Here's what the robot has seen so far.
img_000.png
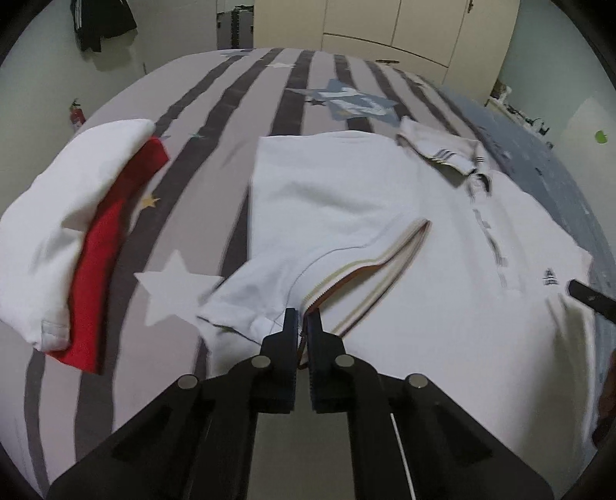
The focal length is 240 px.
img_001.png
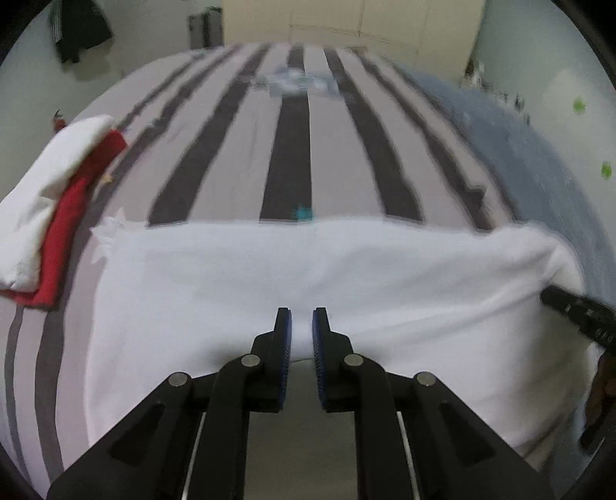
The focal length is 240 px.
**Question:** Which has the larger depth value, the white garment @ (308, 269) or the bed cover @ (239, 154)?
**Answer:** The bed cover is the more distant one.

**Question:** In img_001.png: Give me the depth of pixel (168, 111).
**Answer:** Roughly 32.0 cm from the viewpoint.

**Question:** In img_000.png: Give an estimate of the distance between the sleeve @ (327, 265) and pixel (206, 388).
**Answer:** They're about 10.6 cm apart.

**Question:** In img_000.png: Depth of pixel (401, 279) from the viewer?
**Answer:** Estimated at 16.4 cm.

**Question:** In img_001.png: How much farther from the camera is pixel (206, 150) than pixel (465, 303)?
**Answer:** Around 11.2 cm deeper.

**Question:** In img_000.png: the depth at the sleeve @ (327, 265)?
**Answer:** Roughly 15.1 cm.

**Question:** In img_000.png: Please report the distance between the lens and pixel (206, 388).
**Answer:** That's 6.3 cm.

